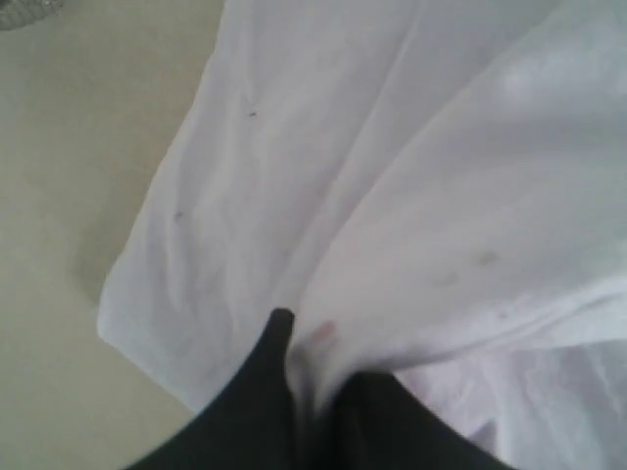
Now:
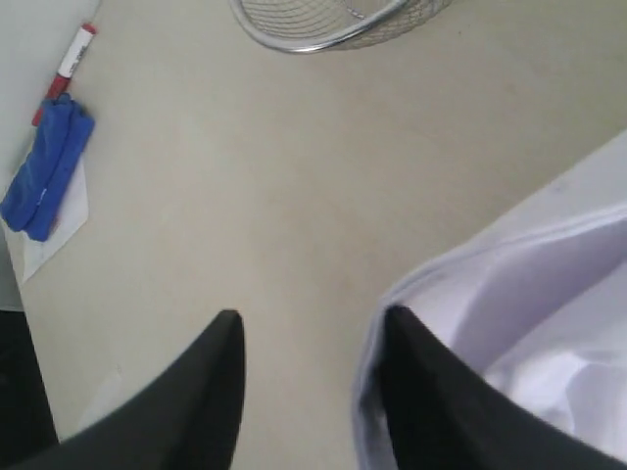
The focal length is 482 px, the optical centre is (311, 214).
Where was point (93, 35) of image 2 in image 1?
out of view
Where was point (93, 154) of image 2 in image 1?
out of view
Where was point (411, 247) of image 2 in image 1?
[88, 186]
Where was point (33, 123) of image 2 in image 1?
out of view
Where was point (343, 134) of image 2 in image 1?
[26, 100]
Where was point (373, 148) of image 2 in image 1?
[51, 108]
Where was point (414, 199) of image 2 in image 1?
[86, 146]
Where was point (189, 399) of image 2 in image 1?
on the gripper
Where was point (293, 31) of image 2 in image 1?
out of view
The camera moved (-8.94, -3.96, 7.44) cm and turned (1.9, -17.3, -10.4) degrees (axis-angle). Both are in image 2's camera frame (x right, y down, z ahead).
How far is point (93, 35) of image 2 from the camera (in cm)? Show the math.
Match in image 1: out of view, so can't triangulate
Depth by eye ≈ 57.9 cm
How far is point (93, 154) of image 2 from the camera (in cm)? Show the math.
Match in image 1: out of view, so can't triangulate
Depth by eye ≈ 50.5 cm
